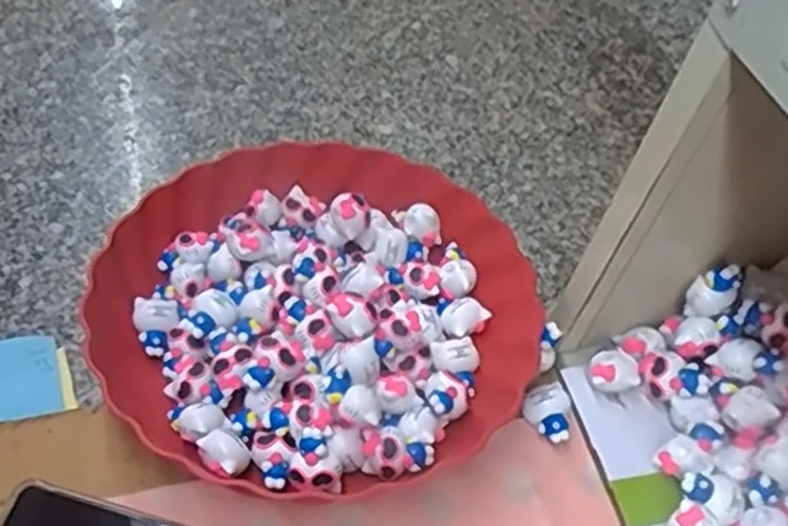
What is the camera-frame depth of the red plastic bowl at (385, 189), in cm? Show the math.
Opposite edges: (79, 319), (545, 319)
Actual size across the view: about 27.2 cm
Size in the image = 545 - 79 = 466 px
Focal length: about 790 px
Depth = focal length * actual size / size in the image = 790 * 27.2 / 466 = 46.1 cm
